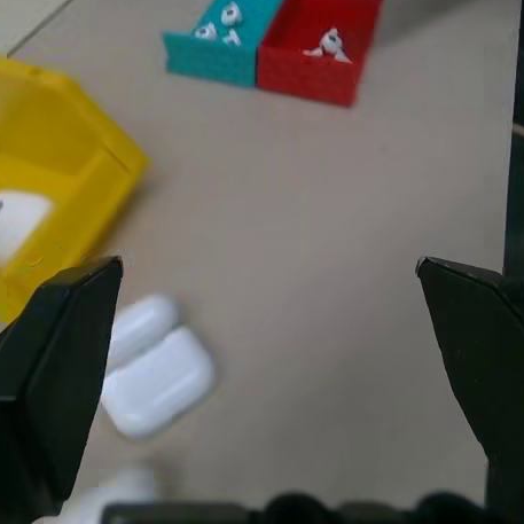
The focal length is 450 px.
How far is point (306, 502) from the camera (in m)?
0.06
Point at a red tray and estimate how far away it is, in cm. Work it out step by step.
Pixel: (356, 13)
Endpoints: (274, 18), (371, 43)
Apparent size = √((371 − 274)² + (43 − 18)²) = 100 px
Physical size ≈ 7.8 cm
Depth = focal length × physical size ÷ apparent size = 450 × 7.8 ÷ 100 = 35.1 cm
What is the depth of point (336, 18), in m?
0.36
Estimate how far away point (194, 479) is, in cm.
18.3
